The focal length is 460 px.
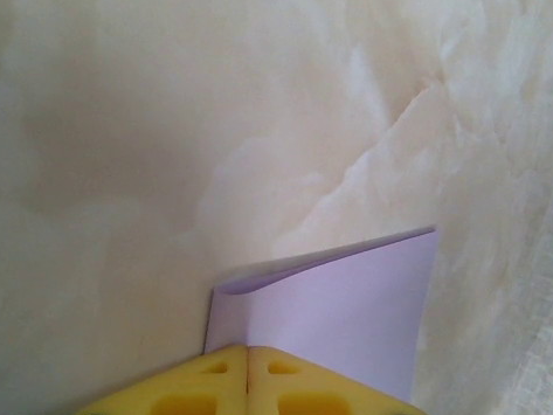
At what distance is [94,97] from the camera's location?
6.1cm

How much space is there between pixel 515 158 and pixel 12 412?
8.08 inches

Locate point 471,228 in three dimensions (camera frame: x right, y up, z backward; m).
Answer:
(0.074, -0.008, -0.181)

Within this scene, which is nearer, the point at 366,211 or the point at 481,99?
the point at 366,211

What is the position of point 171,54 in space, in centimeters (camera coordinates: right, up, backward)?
(-1.6, 2.3, -6.8)

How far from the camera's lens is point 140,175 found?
68 mm

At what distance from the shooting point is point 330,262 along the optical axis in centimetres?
11.1

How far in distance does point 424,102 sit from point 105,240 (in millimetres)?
100

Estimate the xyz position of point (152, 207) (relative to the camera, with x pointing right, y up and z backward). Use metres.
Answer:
(-0.020, 0.000, -0.071)

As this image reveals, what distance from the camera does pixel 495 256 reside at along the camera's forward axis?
8.29 inches

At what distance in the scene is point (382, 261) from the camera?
13.2 centimetres

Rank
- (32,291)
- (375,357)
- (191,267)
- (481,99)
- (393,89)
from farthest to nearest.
(481,99)
(375,357)
(393,89)
(191,267)
(32,291)

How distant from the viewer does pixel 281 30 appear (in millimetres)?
84

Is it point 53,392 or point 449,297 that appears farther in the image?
point 449,297

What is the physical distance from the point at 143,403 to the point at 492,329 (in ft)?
0.687

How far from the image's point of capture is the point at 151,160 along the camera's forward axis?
0.069m

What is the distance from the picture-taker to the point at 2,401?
60 millimetres

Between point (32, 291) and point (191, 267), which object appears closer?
point (32, 291)

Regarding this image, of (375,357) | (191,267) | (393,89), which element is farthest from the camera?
(375,357)

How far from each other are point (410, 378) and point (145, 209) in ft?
0.431

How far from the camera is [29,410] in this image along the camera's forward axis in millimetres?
63

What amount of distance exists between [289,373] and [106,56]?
58mm

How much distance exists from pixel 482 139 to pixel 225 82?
0.125 meters
